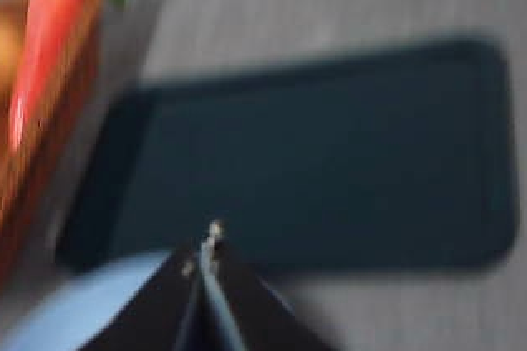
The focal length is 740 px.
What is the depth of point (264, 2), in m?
0.553
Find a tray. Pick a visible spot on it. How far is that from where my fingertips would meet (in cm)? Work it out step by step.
Where the fingertips would meet: pixel (208, 294), depth ~ 12.3 cm
Tray: pixel (322, 154), depth ~ 43.1 cm
Ahead = object depth - fingertip depth = 43.1 - 12.3 = 30.8 cm
Right of the fingertips ~ 6.8 cm
Down from the fingertips ~ -0.7 cm
Total distance = sqrt(ahead**2 + right**2 + down**2) = sqrt(30.8**2 + 6.8**2 + (-0.7)**2) = 31.5 cm
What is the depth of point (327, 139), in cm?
43.7
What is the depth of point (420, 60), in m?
0.448
